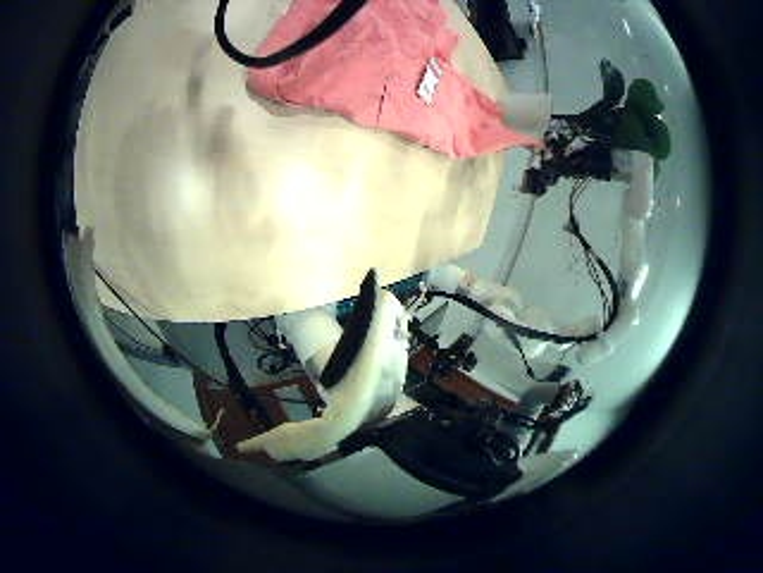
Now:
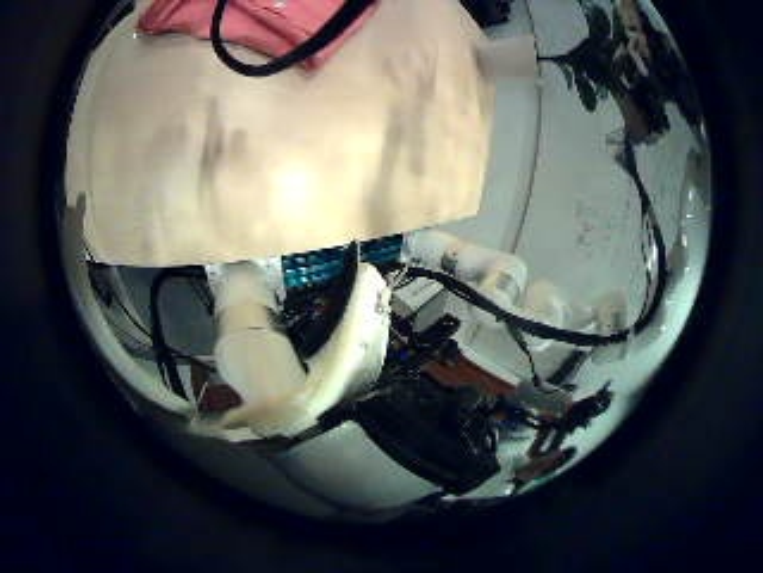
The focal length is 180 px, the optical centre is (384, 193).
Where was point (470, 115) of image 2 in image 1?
[486, 168]
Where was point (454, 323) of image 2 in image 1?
[469, 342]
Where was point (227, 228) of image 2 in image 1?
[308, 283]
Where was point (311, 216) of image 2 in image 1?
[370, 267]
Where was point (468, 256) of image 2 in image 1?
[477, 291]
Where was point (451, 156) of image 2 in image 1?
[468, 205]
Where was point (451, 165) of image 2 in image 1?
[467, 213]
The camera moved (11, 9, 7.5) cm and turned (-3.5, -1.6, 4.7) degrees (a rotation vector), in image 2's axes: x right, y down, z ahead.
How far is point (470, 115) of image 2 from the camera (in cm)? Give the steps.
In image 1: (486, 168)
Lens distortion: too large to triangulate
Depth by eye ≈ 53.0 cm
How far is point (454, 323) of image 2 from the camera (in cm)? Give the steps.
In image 1: (469, 342)
Lens distortion: too large to triangulate
Depth by eye ≈ 25.0 cm
